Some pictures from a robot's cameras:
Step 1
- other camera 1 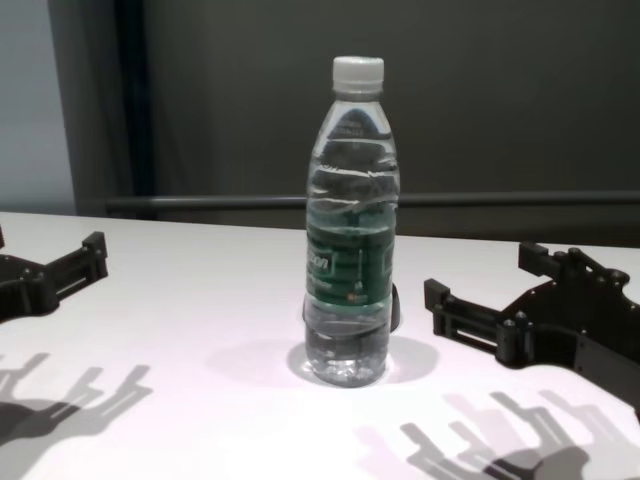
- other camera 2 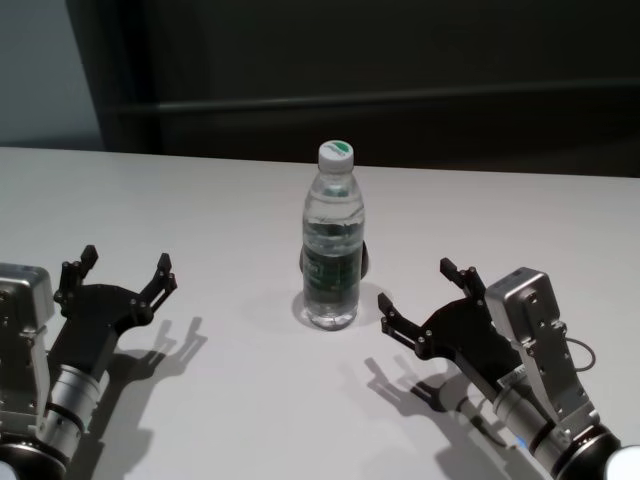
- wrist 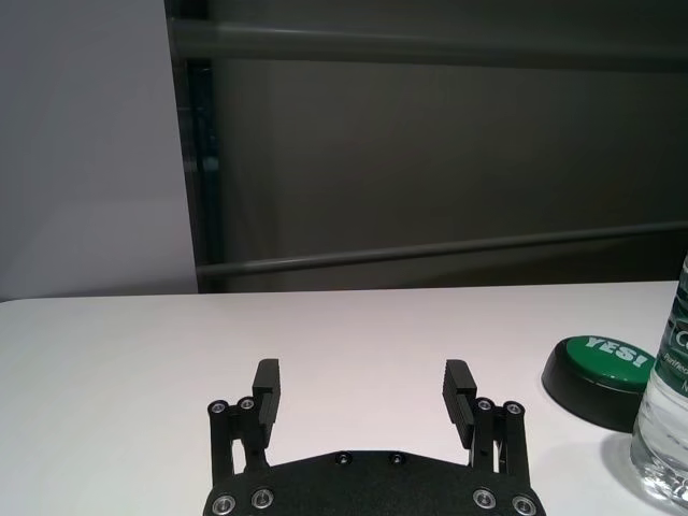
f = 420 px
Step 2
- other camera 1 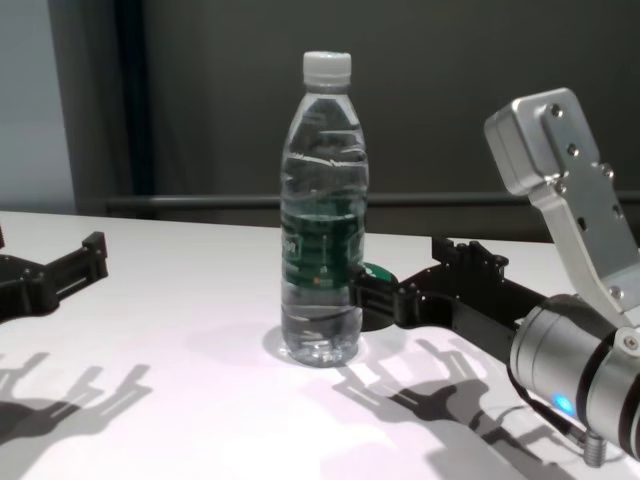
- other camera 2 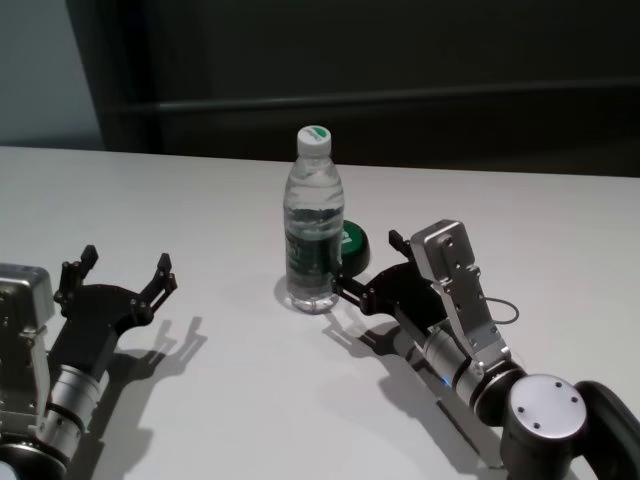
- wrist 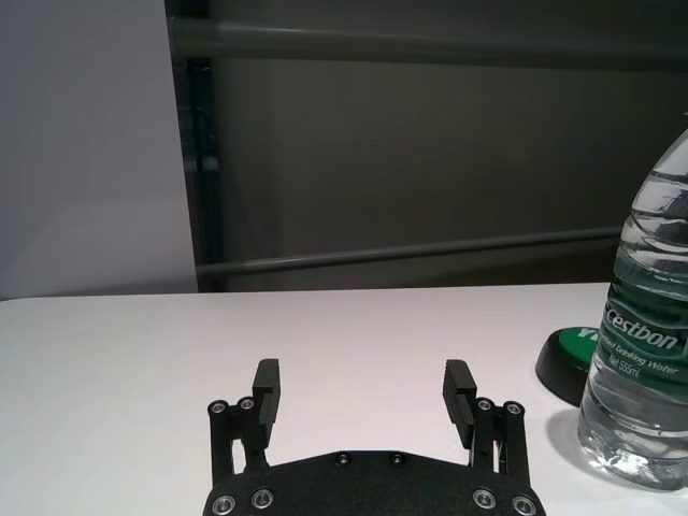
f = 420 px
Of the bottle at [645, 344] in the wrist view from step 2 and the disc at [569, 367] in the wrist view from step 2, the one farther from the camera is the disc.
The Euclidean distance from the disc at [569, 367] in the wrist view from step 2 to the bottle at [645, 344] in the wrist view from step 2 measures 9cm.
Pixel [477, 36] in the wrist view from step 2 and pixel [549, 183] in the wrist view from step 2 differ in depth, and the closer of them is pixel [477, 36] in the wrist view from step 2.
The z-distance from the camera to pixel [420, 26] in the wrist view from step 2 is 78cm.
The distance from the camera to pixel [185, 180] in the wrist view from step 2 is 49cm.
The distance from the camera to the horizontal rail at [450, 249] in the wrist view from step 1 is 75cm.
